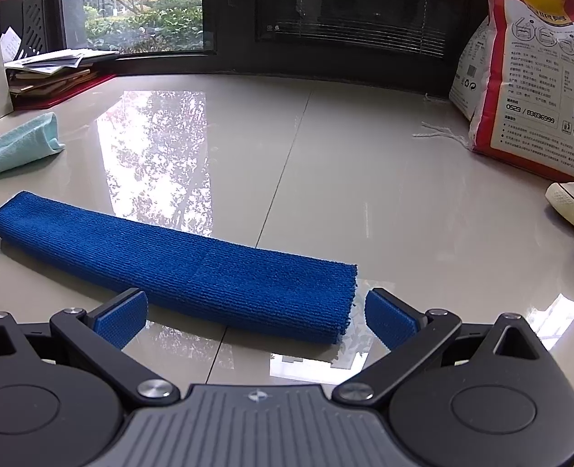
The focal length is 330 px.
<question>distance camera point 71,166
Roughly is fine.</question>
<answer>It's about 39 centimeters away.</answer>
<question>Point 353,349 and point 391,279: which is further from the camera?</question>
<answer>My answer is point 391,279.</answer>
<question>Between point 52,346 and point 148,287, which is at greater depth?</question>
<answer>It would be point 148,287.</answer>
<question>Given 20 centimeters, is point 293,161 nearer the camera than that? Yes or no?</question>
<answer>no</answer>
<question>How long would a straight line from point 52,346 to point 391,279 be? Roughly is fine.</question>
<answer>Around 24 centimeters.</answer>
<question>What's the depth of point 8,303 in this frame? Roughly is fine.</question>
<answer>Close to 20 centimeters.</answer>
